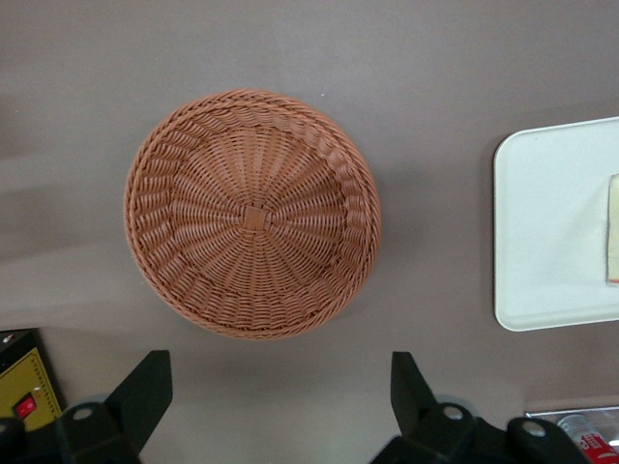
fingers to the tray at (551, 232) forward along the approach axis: 31.1 centimeters
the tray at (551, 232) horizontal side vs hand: right
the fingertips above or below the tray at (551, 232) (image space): below
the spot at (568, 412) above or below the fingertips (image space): below
